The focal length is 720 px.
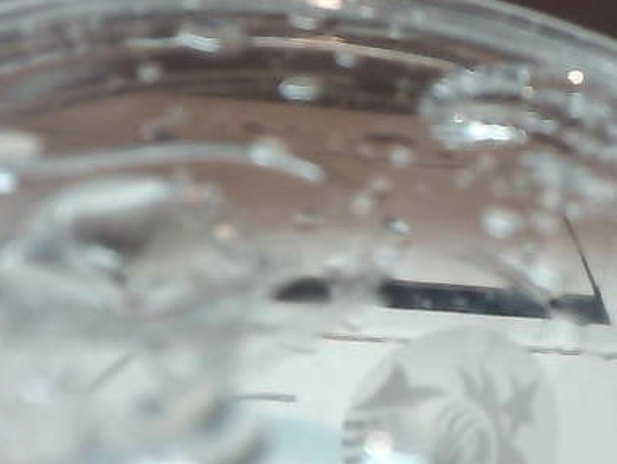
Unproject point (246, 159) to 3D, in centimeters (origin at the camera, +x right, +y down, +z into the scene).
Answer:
(-2.6, -3.1, 31.1)

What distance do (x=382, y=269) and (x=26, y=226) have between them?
0.124 meters

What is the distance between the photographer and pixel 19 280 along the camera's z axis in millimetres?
236

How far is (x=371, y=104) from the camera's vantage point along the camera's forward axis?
0.358 meters

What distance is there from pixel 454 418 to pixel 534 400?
0.080ft

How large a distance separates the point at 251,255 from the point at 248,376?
0.058 meters

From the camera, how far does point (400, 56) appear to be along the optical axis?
0.341 m

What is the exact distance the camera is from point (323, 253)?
264 mm

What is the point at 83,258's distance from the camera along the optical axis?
24.8cm

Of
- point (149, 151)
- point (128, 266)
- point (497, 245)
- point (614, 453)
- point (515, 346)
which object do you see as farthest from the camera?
point (149, 151)

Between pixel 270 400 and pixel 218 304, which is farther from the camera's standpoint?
pixel 218 304

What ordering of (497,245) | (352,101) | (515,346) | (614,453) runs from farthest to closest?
(352,101)
(497,245)
(515,346)
(614,453)

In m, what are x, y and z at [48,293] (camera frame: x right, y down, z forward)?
(-0.080, 0.019, 0.232)

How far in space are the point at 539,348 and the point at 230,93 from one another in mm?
200

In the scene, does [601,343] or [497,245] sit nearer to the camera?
[601,343]

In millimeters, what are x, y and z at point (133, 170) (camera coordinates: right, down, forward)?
(-68, -24, 294)

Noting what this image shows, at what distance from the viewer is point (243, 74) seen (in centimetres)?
34.9

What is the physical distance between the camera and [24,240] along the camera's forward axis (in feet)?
0.833

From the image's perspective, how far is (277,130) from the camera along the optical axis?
333mm

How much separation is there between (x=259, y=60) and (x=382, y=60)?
57mm

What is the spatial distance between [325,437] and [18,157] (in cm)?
17.6

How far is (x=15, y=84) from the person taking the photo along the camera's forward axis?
0.340m
